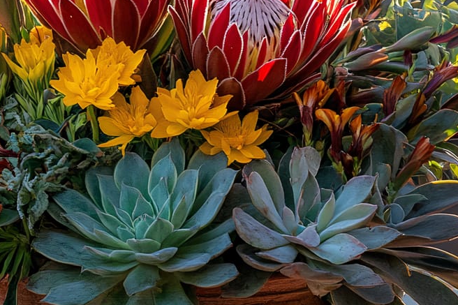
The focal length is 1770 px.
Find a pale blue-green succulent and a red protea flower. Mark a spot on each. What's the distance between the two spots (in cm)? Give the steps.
Pale blue-green succulent: pixel (362, 256), depth ~ 137.1 cm
Red protea flower: pixel (260, 30), depth ~ 137.2 cm
Offset across the image ~ 19.2 cm
Depth offset = 137.2 - 137.1 = 0.1 cm
Distance = sqrt(offset across the image**2 + depth offset**2) = sqrt(19.2**2 + 0.1**2) = 19.2 cm
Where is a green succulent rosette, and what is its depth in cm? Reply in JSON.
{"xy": [139, 243], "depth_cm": 132.4}
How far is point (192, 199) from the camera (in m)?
1.346
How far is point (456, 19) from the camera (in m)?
1.559
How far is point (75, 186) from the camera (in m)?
1.416
